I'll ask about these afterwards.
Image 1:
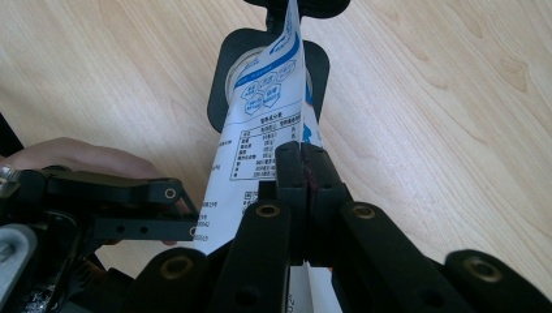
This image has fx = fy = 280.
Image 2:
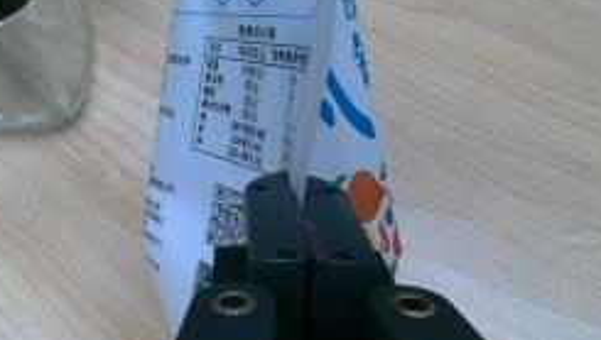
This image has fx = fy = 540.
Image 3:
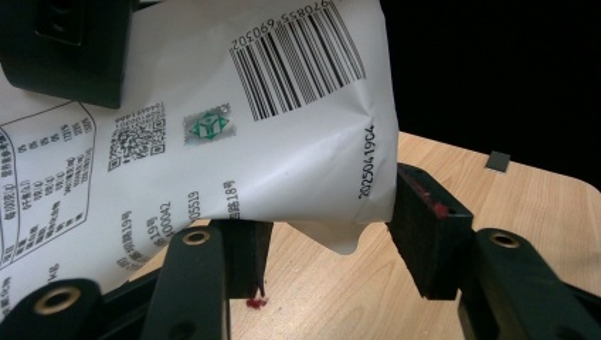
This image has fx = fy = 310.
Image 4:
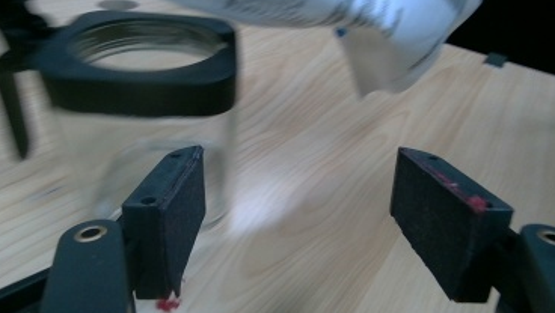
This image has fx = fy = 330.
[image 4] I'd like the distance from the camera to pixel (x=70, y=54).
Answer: The camera sees pixel (x=70, y=54) at a depth of 11.3 centimeters.
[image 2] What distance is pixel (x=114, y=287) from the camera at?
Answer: The depth of pixel (x=114, y=287) is 19.7 centimeters.
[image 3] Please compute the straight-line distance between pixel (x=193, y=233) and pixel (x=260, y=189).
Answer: Taking depth into account, pixel (x=193, y=233) and pixel (x=260, y=189) are 1.8 centimeters apart.
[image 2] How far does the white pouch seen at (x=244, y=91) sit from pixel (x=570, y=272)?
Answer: The Euclidean distance from pixel (x=570, y=272) to the white pouch seen at (x=244, y=91) measures 15.4 centimeters.
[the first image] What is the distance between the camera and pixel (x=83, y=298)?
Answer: The distance from the camera to pixel (x=83, y=298) is 13.4 centimeters.
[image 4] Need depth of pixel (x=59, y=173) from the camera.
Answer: Measured from the camera, pixel (x=59, y=173) is 17.9 centimeters away.
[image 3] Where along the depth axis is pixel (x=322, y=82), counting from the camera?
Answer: As far as I can tell, pixel (x=322, y=82) is 7.0 centimeters from the camera.
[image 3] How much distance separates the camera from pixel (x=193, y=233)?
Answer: Pixel (x=193, y=233) lies at roughly 6.7 centimeters from the camera.
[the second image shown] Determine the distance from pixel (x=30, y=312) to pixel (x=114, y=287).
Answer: Pixel (x=114, y=287) lies at a distance from pixel (x=30, y=312) of about 3.2 centimeters.
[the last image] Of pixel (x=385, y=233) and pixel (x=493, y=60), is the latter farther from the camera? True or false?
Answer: True.
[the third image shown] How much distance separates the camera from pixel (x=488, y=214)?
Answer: Measured from the camera, pixel (x=488, y=214) is 28.0 centimeters away.
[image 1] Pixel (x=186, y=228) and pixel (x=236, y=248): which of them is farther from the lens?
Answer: Between pixel (x=186, y=228) and pixel (x=236, y=248), the object deeper in the scene is pixel (x=186, y=228).
